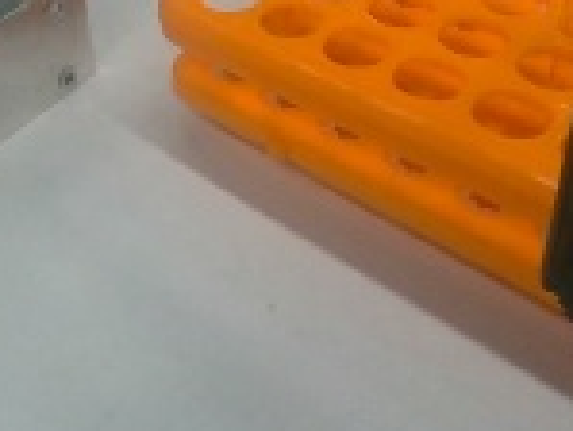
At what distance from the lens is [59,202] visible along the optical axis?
0.261 m

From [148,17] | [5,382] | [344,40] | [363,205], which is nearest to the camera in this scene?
[5,382]

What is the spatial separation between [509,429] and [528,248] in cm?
4.3

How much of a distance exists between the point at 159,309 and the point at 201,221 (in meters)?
0.034

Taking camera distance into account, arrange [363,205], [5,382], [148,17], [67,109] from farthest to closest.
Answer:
[148,17] → [67,109] → [363,205] → [5,382]

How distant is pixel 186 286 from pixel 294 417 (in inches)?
1.92

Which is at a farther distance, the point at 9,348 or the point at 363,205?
the point at 363,205

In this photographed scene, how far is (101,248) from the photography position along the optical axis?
0.249m

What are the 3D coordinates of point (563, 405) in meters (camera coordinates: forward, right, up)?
(0.221, 0.064, -0.045)

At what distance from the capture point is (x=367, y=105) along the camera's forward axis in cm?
22.3

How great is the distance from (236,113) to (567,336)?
108 mm

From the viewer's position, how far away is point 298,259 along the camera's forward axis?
249mm

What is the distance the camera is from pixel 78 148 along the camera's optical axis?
27.7cm

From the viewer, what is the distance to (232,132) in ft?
0.927

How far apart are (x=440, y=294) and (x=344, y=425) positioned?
4.9 cm

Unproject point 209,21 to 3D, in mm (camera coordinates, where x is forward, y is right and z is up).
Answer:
(245, -23, 57)

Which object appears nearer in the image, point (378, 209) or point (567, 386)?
point (567, 386)

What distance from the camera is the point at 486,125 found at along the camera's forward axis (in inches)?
8.79

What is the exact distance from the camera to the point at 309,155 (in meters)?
0.249

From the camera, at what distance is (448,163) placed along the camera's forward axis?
21.6 cm

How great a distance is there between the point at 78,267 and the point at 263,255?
0.054 metres

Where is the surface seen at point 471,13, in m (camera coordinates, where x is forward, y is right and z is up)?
(0.246, 0.051, 0.057)
